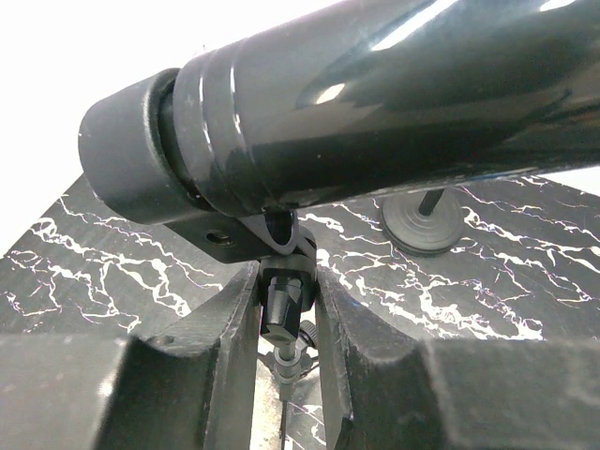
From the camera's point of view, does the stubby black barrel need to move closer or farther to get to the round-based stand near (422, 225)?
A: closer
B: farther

B

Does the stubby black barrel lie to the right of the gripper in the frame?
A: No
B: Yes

B

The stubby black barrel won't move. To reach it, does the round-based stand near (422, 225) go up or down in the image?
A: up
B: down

A

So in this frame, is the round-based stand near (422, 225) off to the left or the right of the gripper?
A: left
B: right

B

